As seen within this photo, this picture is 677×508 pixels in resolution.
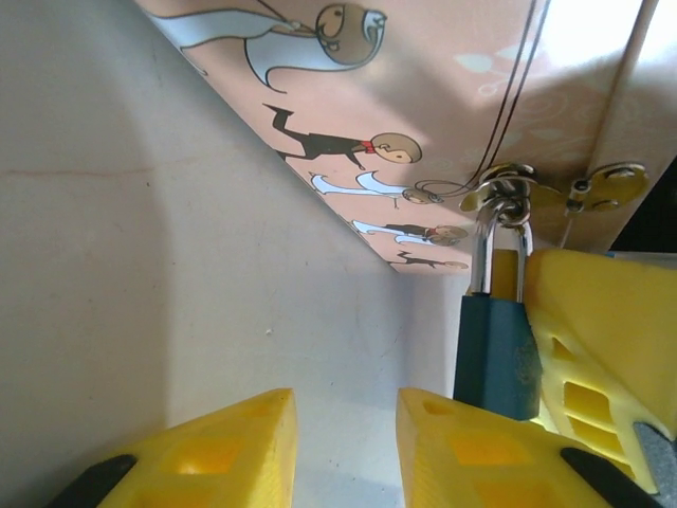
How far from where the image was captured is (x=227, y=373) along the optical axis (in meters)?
0.094

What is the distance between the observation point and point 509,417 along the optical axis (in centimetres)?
7.9

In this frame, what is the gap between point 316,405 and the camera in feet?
0.445

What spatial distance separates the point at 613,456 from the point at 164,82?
0.124 meters

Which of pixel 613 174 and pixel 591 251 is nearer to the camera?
pixel 613 174

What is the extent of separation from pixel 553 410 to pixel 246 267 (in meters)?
0.081

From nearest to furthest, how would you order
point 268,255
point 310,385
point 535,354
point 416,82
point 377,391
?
point 416,82 < point 535,354 < point 268,255 < point 310,385 < point 377,391

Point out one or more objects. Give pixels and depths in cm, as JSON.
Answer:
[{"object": "padlock", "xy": [491, 355], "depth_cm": 7.8}, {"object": "hasp", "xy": [509, 196], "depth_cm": 9.0}, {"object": "table", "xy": [106, 266], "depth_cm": 6.6}]

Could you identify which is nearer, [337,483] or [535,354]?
[535,354]

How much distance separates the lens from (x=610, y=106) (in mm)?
62

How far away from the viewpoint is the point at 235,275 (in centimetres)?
9.6

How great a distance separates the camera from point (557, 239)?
116 millimetres

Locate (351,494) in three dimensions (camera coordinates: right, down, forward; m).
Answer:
(0.005, 0.098, 0.167)

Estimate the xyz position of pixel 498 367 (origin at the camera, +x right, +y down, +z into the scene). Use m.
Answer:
(0.030, 0.022, 0.078)

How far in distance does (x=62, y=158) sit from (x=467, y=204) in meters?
0.084

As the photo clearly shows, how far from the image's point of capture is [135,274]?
7.1cm

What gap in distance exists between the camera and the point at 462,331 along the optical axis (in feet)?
0.273

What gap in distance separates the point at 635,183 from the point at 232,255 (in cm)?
8.5
